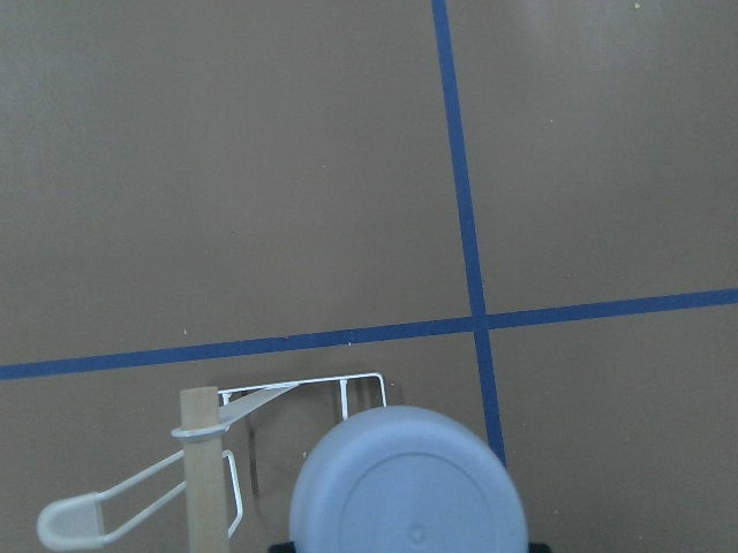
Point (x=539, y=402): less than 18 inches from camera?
yes
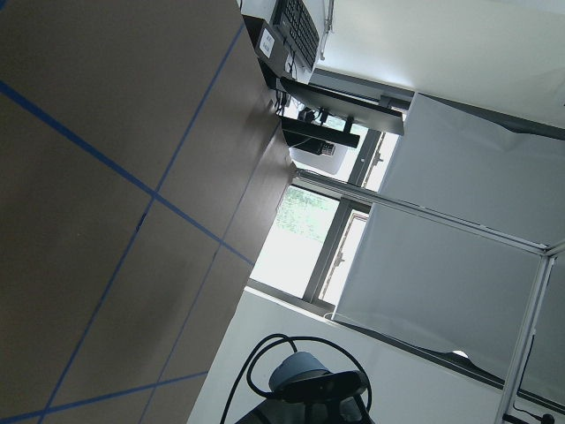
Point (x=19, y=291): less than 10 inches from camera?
no
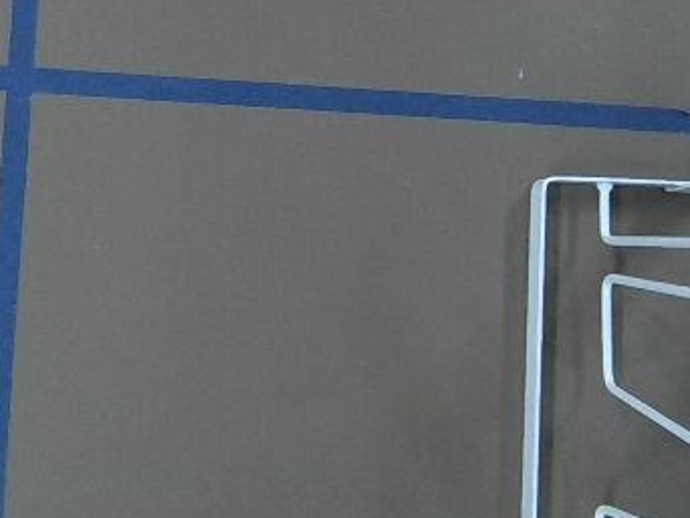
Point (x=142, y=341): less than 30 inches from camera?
yes
